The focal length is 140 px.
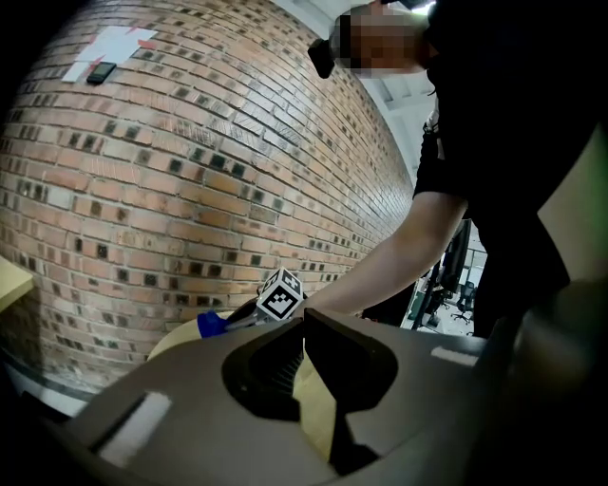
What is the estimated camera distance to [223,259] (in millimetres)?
472

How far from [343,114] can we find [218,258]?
1.073 metres

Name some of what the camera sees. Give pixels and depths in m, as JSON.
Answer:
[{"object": "cloth", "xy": [211, 324], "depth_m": 0.248}]

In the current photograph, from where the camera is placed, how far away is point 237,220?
0.480 meters

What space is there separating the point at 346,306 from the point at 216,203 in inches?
18.86

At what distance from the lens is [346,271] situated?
1046 mm

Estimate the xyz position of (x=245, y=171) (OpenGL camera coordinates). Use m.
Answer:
(-0.208, 0.249, -0.464)

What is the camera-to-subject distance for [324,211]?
2.495 feet

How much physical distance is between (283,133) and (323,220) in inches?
18.43

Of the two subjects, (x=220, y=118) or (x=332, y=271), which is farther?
(x=332, y=271)

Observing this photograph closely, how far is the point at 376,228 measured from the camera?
1290 mm

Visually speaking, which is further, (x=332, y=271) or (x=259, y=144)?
(x=332, y=271)

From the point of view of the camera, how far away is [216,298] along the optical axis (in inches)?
18.48

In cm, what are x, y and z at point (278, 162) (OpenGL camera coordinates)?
(-10.1, 31.8, -53.8)

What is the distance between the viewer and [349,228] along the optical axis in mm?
956

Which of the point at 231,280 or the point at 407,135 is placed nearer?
the point at 231,280

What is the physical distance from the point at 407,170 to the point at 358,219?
1720 mm

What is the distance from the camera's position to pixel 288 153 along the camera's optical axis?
0.556 metres
